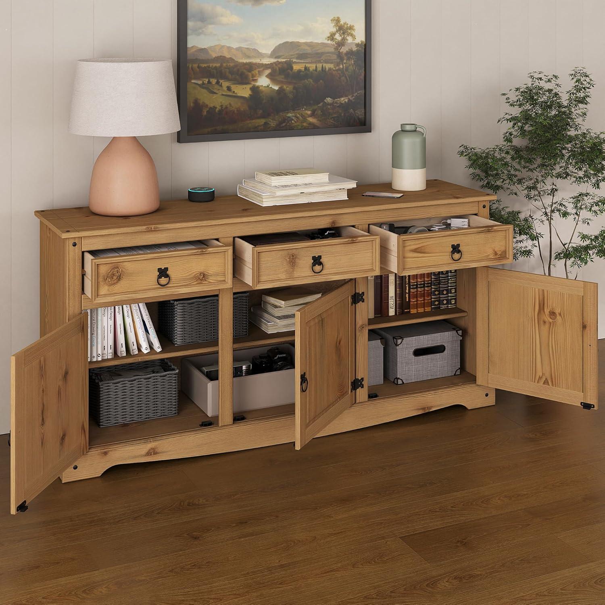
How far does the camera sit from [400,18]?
133 inches

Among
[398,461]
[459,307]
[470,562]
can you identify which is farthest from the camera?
[459,307]

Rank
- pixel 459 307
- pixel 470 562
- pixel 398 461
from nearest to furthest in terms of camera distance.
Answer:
pixel 470 562, pixel 398 461, pixel 459 307

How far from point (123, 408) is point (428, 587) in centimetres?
124

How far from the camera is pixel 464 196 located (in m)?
3.13

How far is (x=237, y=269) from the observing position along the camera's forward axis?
2820 mm

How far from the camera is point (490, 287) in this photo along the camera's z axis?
322 cm

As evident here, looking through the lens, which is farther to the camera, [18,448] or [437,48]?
[437,48]

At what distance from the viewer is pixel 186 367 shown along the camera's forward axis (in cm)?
314

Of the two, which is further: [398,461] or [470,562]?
[398,461]

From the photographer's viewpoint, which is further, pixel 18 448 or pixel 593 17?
pixel 593 17

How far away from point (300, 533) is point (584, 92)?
244 centimetres

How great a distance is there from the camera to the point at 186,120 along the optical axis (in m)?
3.08

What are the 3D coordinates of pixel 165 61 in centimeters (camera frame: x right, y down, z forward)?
(-43, -76, 267)

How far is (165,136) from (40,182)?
1.56ft

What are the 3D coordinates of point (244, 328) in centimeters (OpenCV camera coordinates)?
(-21, 9, 303)

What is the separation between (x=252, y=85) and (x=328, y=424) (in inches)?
51.0

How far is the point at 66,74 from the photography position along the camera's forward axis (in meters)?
2.90

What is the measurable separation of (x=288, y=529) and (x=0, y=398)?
126cm

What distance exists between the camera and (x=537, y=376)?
3.17 m

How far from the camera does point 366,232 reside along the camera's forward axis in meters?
2.94

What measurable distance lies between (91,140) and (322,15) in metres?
1.00

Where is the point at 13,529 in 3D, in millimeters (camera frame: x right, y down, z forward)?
(-831, 653, 2424)
